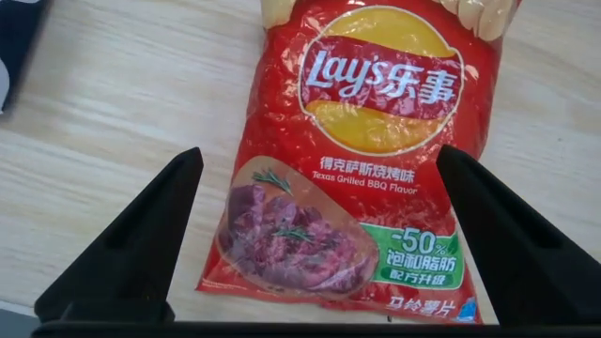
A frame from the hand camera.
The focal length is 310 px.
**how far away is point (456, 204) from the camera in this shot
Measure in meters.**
0.105 metres.

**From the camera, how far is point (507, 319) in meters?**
0.082 metres.

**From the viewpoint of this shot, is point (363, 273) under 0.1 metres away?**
No.

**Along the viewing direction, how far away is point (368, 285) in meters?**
0.176 metres.

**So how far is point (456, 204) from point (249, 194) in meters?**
0.107 metres.

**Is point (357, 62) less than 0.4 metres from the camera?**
Yes.

